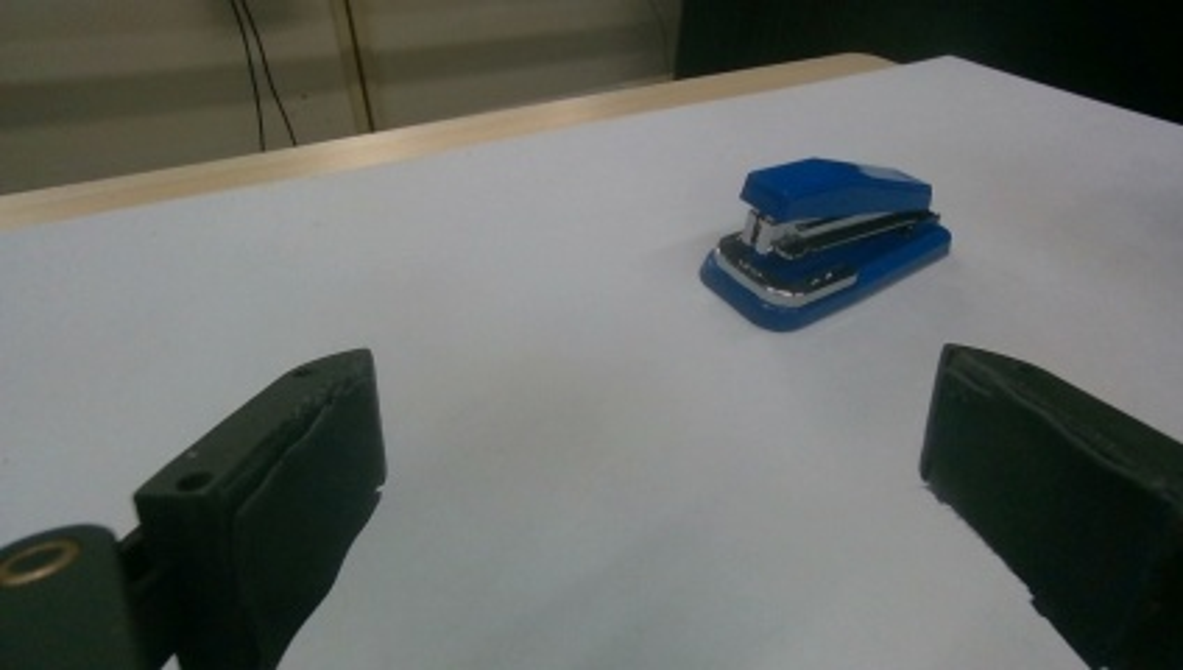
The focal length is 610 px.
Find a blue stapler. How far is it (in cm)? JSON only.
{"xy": [844, 230], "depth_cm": 27.5}
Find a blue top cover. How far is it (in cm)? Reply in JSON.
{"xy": [807, 188], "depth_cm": 24.2}
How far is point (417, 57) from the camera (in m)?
1.40
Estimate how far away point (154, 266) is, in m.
0.28
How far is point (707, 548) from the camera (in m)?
0.18
